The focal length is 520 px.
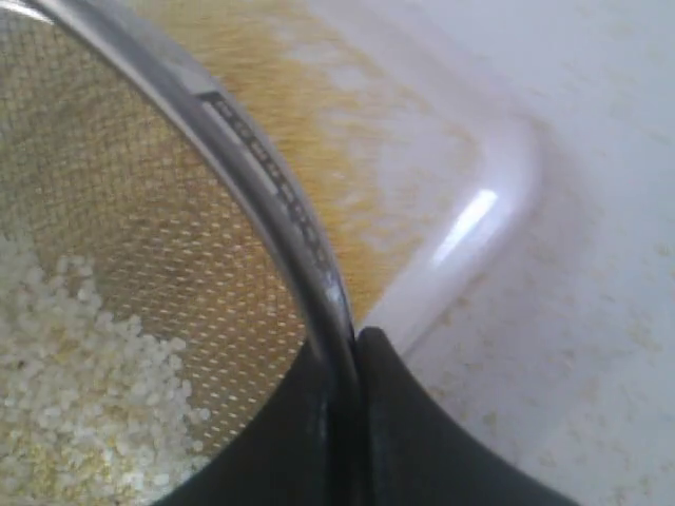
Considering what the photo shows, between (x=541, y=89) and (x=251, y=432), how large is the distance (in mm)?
146

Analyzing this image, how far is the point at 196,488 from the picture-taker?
63 mm

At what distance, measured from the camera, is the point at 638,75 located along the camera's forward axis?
170 millimetres

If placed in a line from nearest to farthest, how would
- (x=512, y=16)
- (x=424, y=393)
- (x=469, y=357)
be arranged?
(x=424, y=393)
(x=512, y=16)
(x=469, y=357)

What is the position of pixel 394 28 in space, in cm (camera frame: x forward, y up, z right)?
(17.1, 6.6, 1.9)

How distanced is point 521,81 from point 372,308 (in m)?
0.091

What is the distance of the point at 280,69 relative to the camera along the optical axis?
0.560 feet

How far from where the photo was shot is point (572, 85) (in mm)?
172

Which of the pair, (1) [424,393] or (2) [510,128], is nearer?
(1) [424,393]

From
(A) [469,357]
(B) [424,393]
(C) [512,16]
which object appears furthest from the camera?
(A) [469,357]

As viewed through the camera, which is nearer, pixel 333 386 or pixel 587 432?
pixel 333 386

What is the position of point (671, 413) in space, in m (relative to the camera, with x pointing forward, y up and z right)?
(0.198, -0.069, 0.127)

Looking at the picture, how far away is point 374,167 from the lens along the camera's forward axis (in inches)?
6.96

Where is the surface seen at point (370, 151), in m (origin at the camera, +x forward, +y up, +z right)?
(0.176, 0.027, 0.012)

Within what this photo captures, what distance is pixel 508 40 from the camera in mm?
170

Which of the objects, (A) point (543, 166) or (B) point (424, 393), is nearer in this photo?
(B) point (424, 393)

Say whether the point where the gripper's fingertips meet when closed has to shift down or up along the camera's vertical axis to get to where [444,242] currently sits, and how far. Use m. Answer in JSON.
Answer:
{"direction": "up", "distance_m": 0.030}

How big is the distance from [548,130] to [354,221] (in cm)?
7.2

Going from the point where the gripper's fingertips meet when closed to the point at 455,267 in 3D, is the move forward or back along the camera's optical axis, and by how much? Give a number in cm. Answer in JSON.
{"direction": "forward", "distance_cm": 6.1}

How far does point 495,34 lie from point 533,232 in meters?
0.069

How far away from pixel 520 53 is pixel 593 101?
0.029 metres

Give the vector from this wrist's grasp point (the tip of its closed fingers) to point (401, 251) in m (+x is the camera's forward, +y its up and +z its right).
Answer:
(0.060, 0.027, 0.021)

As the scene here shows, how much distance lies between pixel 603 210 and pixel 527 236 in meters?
0.026

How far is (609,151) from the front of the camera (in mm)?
177

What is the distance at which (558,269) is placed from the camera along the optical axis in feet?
0.618

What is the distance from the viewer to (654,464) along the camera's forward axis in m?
0.204

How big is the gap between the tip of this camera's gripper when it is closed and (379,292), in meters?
0.066
